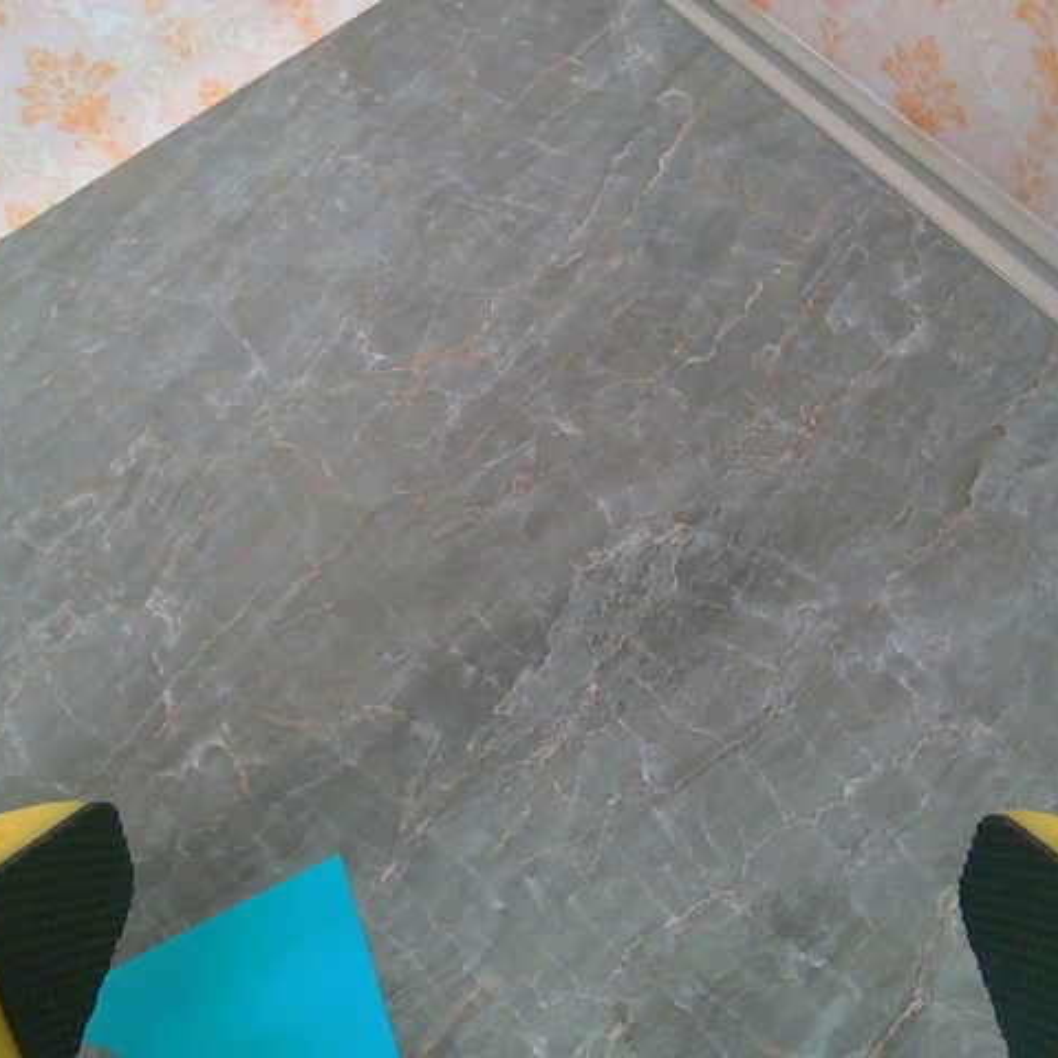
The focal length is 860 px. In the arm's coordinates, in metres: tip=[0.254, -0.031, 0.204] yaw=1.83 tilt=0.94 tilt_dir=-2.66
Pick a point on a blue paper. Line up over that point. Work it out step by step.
Blue paper: pixel (265, 979)
Going straight down, the gripper lands at: (730, 906)
Gap right in the picture ≈ -0.155 m
Gap up in the picture ≈ -0.021 m
Picture right, in the arm's axes = (cos(yaw), sin(yaw)) = (cos(1.83), sin(1.83)) = (-0.256, 0.967)
Picture up, in the arm's axes = (-sin(yaw), cos(yaw)) = (-0.967, -0.256)
Move = gap right * picture right + gap up * picture up = -0.155 * (-0.256, 0.967) + (-0.021) * (-0.967, -0.256) = (0.060, -0.145) m
Goal = tip + move = (0.254, -0.031) + (0.060, -0.145) = (0.314, -0.176) m
Distance to move = sqrt(0.060^2 + (-0.145)^2) = 0.157 m
Lined up before the move (within 0.02 m)? 0.157 >= 0.02, so no
